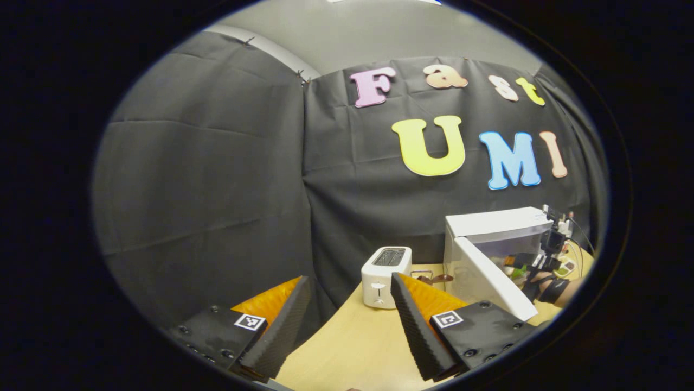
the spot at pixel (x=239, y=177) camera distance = 57 centimeters
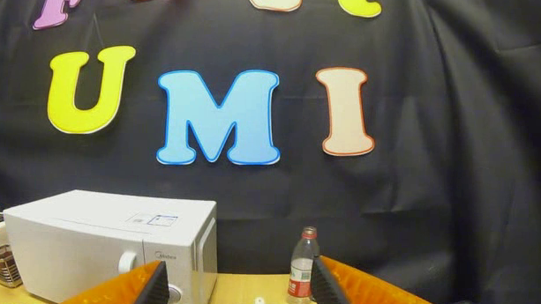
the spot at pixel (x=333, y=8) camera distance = 82 centimeters
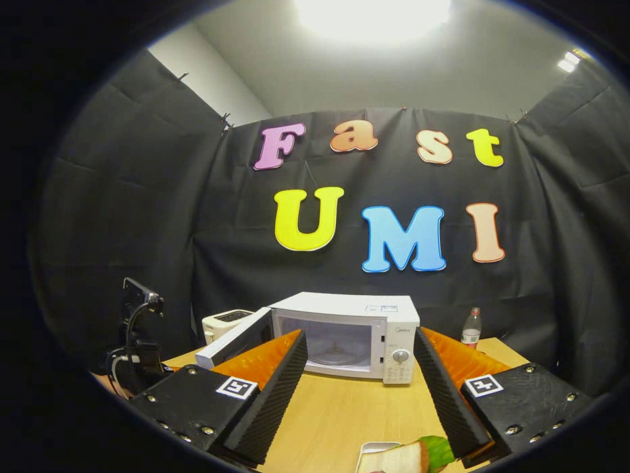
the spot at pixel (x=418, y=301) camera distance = 75 centimeters
